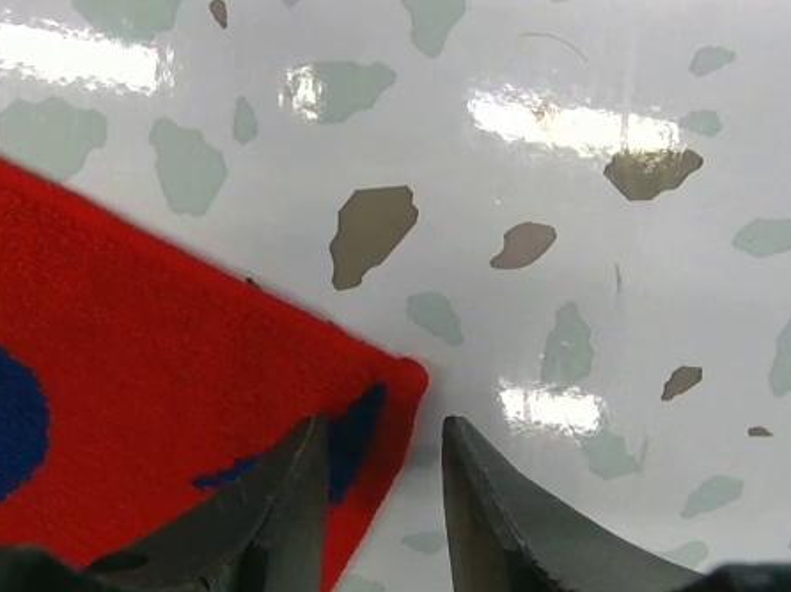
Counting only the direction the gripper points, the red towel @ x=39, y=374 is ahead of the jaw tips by 1 cm.
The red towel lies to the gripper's left.
